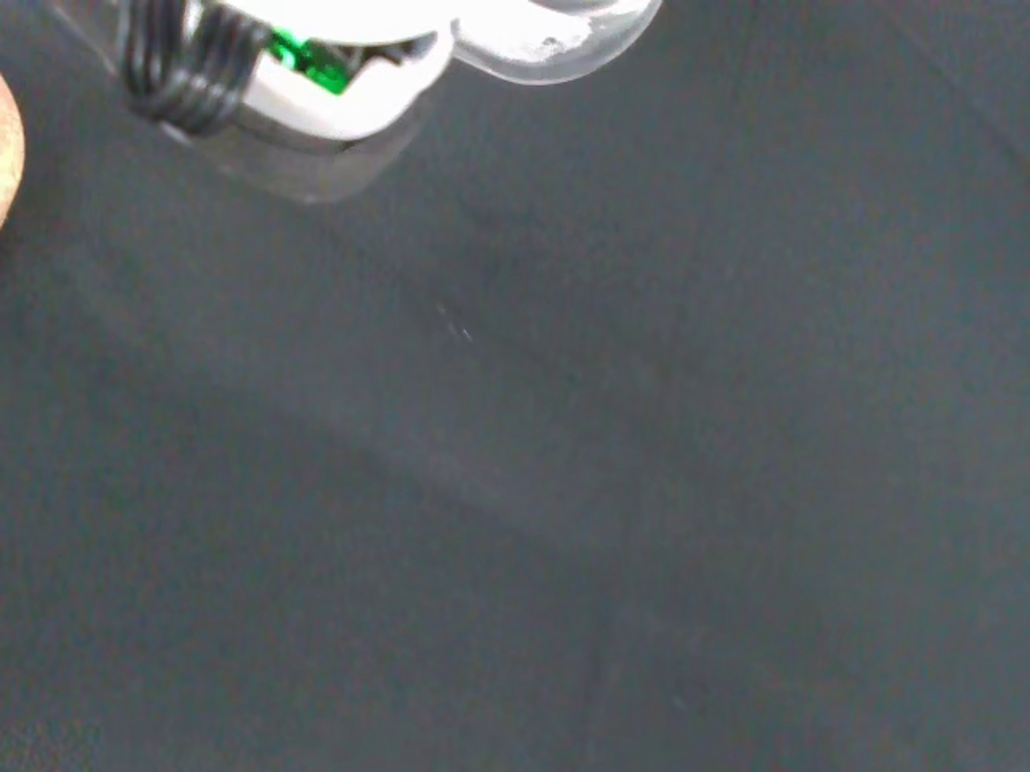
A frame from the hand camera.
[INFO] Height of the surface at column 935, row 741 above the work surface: 0.0 cm
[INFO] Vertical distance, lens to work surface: 29.7 cm
